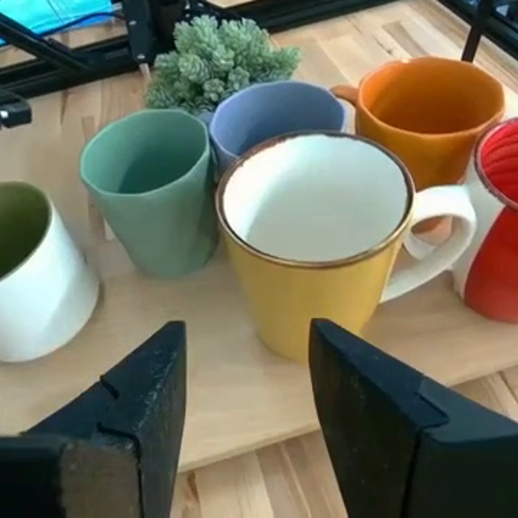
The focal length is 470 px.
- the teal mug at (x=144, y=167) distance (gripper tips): 263 mm
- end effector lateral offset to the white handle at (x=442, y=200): Right by 114 mm
